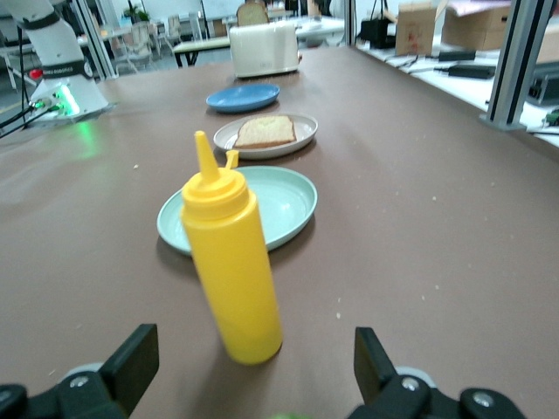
The camera's distance to the yellow squeeze bottle at (220, 216) comes out to 0.187 m.
Side to side, the width of the yellow squeeze bottle at (220, 216) is about 0.045 m.
